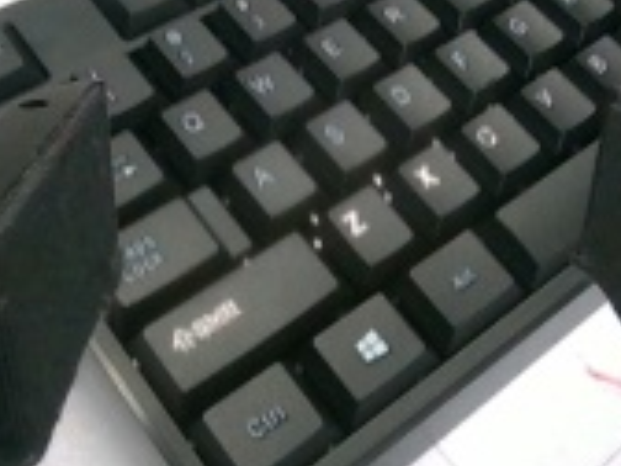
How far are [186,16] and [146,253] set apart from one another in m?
0.064

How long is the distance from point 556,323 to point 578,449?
0.027 m

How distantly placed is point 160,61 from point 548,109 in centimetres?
8.6

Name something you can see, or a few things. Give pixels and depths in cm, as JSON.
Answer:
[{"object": "corner keys", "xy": [271, 308], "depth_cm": 14.9}]

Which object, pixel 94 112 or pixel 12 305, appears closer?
pixel 12 305

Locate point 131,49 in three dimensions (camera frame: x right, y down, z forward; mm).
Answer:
(-40, -41, 177)

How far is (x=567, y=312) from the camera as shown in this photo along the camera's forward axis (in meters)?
0.175

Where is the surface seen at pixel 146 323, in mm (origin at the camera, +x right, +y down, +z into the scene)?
(-31, 17, 150)

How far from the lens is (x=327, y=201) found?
6.51 inches

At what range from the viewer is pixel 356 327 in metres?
0.150

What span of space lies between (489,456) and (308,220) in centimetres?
5.9

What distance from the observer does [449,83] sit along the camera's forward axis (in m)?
0.182

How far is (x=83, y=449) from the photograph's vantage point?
151 mm

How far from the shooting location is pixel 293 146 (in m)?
0.171

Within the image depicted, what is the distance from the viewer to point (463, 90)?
0.179 metres

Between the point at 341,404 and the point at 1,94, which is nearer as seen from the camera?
the point at 341,404

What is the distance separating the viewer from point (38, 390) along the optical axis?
0.285ft

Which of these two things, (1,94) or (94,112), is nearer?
(94,112)
